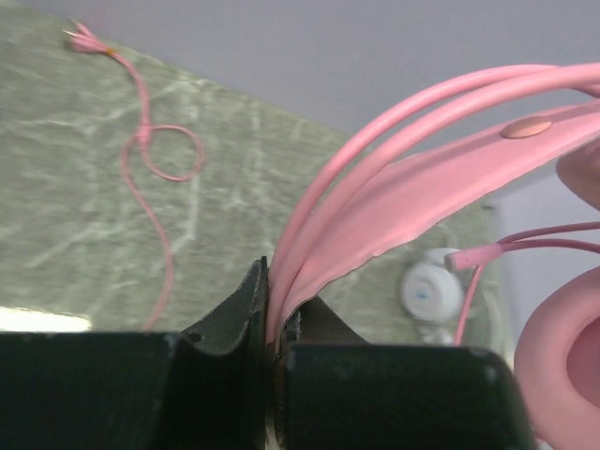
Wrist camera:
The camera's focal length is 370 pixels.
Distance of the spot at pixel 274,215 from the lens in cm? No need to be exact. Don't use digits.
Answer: Fifty-six centimetres
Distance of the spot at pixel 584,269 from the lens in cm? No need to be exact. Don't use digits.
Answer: Sixty-nine centimetres
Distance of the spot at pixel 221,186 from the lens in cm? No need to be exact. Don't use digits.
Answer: Fifty-three centimetres
